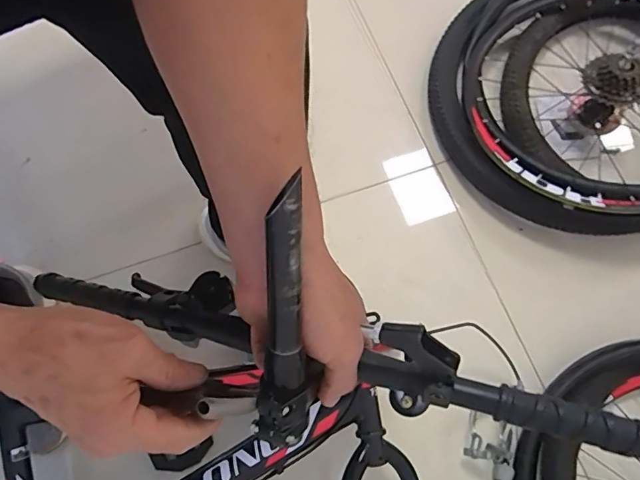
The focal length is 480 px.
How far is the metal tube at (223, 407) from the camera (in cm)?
30.7
